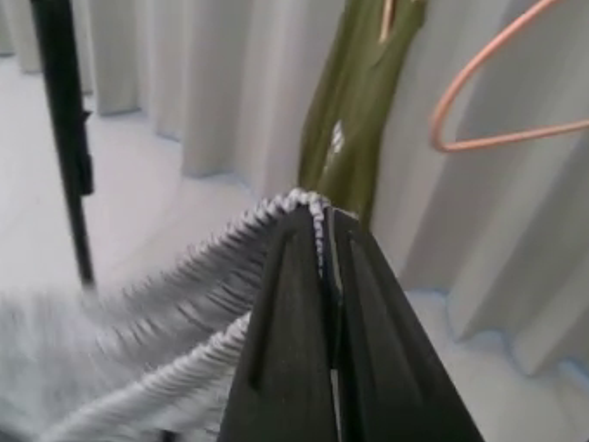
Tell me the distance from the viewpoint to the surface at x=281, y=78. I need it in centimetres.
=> Roughly 124.9 centimetres.
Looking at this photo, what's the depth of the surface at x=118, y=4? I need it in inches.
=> Roughly 55.8 inches.
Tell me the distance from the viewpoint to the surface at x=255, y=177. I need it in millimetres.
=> Roughly 1480 millimetres.
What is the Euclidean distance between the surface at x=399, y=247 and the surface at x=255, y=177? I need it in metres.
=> Roughly 0.426 metres.
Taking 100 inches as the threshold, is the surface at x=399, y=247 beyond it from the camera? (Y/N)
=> N.
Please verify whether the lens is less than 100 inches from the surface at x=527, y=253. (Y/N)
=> Y.
